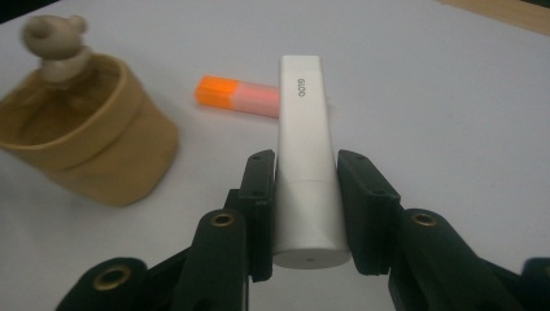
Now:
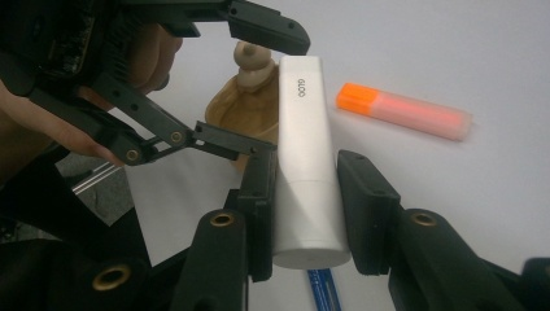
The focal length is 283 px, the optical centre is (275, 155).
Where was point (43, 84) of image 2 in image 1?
out of view
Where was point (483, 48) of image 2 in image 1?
[336, 36]
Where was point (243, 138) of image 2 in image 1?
moved
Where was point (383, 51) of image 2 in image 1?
[246, 42]
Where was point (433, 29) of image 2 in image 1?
[293, 20]
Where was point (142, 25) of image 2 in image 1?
out of view
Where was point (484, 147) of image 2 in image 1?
[342, 128]
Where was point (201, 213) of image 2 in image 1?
[21, 257]
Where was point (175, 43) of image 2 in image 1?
out of view
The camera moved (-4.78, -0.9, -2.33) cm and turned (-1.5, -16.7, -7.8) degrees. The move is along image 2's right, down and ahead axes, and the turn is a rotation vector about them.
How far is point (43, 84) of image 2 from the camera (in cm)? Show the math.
Same point in image 1: out of view, so can't triangulate
Depth by eye ≈ 12.5 cm
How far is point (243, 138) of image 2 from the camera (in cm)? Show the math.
Same point in image 1: it moved, so can't triangulate
Depth by eye ≈ 13.9 cm
